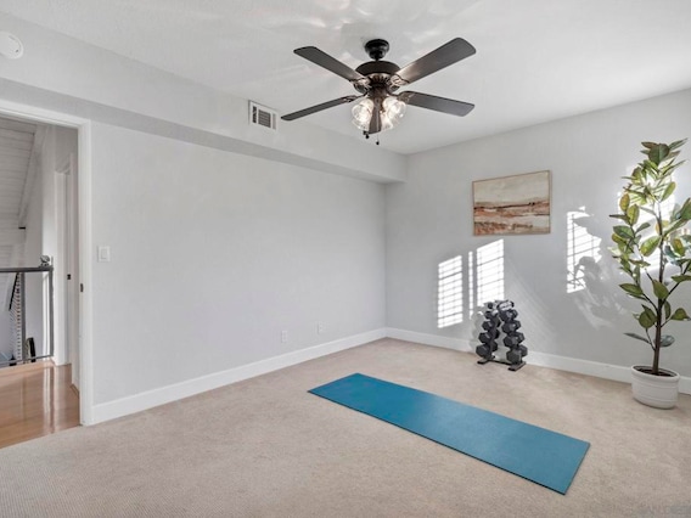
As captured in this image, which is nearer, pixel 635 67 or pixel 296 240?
pixel 635 67

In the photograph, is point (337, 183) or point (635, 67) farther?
point (337, 183)

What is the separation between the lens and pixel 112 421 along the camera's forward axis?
266cm

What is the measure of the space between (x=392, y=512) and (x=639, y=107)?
401cm

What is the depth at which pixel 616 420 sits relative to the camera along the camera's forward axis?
2.69 metres

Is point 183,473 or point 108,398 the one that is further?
point 108,398

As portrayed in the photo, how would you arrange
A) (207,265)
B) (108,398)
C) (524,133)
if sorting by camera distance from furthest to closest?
(524,133)
(207,265)
(108,398)

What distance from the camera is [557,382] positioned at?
3465mm

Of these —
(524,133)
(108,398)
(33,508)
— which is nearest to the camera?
(33,508)

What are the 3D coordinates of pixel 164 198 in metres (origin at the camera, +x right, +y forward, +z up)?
(-1.55, 3.04, 0.52)

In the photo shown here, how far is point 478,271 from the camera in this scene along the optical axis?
4.46m

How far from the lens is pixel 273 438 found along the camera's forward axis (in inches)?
95.6

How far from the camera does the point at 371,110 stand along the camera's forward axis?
2302 mm

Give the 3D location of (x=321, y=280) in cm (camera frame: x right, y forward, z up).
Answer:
(-30, 445, -26)

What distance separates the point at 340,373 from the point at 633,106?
12.6 feet

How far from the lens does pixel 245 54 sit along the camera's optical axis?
2503mm

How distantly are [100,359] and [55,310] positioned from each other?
1.97 meters

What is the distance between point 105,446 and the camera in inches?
90.7

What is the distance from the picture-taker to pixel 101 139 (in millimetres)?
2688

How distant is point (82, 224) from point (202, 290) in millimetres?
1068

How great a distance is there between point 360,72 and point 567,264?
9.87 ft

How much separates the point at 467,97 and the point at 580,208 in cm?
168

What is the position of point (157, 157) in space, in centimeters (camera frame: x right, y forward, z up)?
(-159, 299, 86)
